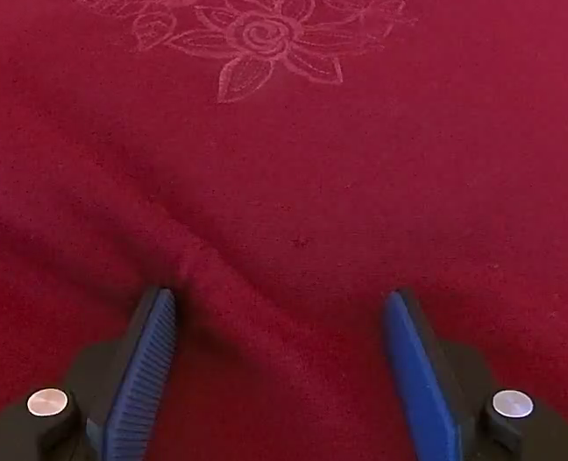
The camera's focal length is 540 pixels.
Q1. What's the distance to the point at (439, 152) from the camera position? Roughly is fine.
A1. Looks like 5 in.

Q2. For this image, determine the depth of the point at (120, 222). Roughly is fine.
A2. About 4 in from the camera.

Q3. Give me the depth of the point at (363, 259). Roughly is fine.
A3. Looks like 5 in.

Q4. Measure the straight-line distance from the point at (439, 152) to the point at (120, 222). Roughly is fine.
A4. approx 3 in

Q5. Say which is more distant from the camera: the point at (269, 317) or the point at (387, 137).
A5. My answer is the point at (387, 137).

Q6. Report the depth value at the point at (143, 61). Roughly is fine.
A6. 5 in or so.

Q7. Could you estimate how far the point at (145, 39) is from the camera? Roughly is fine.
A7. Looks like 6 in.

